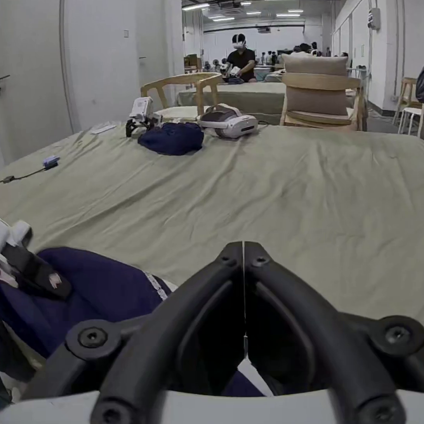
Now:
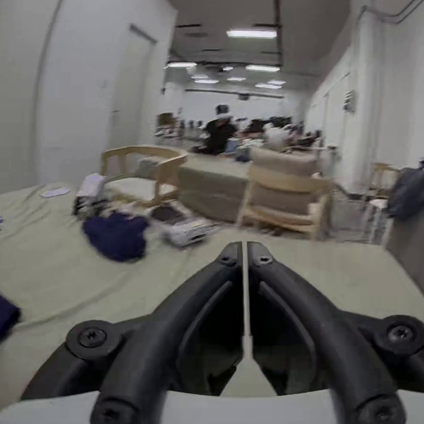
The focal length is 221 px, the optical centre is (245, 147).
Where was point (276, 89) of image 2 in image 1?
[296, 17]
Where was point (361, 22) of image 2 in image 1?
out of view
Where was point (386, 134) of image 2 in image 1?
[412, 50]
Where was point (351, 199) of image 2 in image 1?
[385, 116]
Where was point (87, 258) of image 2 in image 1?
[148, 159]
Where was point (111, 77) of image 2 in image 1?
[131, 27]
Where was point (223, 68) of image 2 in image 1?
[238, 3]
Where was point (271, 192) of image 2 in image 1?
[307, 95]
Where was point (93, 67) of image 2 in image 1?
[112, 21]
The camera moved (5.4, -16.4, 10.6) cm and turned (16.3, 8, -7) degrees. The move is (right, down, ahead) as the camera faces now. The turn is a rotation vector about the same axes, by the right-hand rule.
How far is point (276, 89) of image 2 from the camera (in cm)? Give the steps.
Same point in image 1: (296, 17)
Lens distortion: too large to triangulate
Depth by eye ≈ 774.3 cm
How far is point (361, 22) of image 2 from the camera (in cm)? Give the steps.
Same point in image 1: out of view, so can't triangulate
Depth by eye ≈ 332.5 cm
